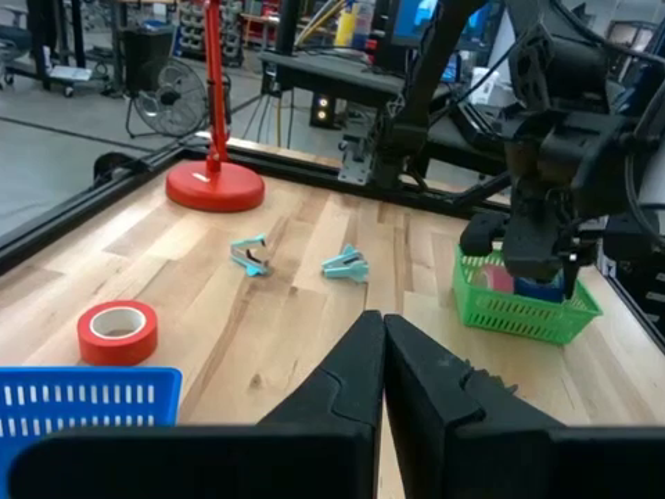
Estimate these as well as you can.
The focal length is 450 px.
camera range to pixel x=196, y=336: 43.4cm
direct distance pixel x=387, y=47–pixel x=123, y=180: 94.1cm
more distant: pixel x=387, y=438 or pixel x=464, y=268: pixel x=464, y=268
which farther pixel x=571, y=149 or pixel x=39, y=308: pixel x=39, y=308
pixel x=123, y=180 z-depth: 68.7cm
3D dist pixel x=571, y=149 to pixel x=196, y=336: 37.5cm
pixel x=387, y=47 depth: 132.9cm
